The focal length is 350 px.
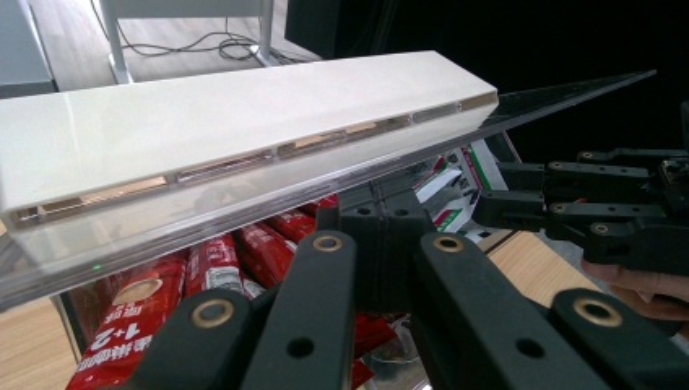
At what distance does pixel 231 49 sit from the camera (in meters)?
2.088

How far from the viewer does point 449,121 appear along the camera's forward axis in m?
0.217

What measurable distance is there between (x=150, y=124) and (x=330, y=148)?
7.7 centimetres

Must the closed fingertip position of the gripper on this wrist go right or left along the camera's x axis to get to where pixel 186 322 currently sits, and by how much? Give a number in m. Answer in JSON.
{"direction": "left", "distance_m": 0.036}

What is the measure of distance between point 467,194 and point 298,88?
0.403 feet

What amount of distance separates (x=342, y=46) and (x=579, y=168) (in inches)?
63.22

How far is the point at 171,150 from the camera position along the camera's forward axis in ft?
0.450

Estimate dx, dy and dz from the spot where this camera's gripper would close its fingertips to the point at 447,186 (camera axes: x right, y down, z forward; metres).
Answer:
(0.055, -0.008, 0.111)

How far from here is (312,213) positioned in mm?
185

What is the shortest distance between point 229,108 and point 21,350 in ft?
0.987

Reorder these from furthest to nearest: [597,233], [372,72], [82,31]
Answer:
[82,31] → [372,72] → [597,233]

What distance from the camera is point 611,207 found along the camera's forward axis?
18.1cm

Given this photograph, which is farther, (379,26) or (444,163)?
(379,26)

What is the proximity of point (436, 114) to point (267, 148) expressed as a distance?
0.116 metres

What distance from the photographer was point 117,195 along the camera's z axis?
123mm

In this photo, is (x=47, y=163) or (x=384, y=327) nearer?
(x=47, y=163)

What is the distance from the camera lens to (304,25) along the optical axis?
1807 millimetres

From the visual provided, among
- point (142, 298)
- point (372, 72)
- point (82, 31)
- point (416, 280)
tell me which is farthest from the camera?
point (82, 31)

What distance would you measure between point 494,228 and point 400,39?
4.506 feet

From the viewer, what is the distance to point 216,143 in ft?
0.478

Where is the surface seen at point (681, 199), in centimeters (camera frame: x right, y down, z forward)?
(16.4, 0.2, 17.0)

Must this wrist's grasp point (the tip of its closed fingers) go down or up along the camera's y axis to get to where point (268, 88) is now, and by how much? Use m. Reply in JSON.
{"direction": "up", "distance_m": 0.058}

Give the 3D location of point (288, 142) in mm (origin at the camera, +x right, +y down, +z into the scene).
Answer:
(-25, -24, 159)

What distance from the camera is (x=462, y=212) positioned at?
0.221m

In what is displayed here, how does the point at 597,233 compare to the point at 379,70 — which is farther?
the point at 379,70

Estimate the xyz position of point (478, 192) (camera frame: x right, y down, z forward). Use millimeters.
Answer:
(84, -2, 221)

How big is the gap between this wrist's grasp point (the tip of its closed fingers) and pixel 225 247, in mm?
71
